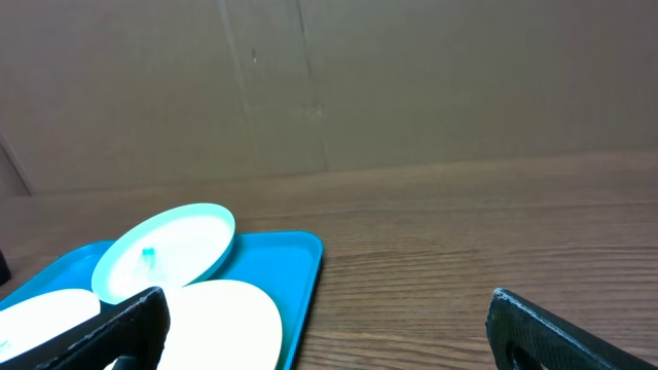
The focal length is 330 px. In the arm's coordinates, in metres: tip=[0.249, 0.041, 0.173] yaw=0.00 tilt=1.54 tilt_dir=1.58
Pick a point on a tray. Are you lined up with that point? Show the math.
Tray: at (298, 256)
Where the gripper would land if lowered vertically: below the picture
Gap right in the picture ~ -0.070 m
Gap up in the picture ~ 0.270 m
Picture right, in the arm's axes = (cos(yaw), sin(yaw)) = (cos(0.00), sin(0.00)) = (1.000, 0.000)
Picture up, in the arm's axes = (-sin(yaw), cos(yaw)) = (0.000, 1.000)
Move = gap right * picture right + gap up * picture up = -0.070 * (1.000, 0.000) + 0.270 * (0.000, 1.000) = (-0.070, 0.270) m
Goal = tip + move = (0.249, 0.041) + (-0.070, 0.270) = (0.179, 0.311) m
Length of the move = sqrt((-0.070)**2 + 0.270**2) = 0.279 m
Lined up (within 0.02 m)? 0.279 >= 0.02, so no
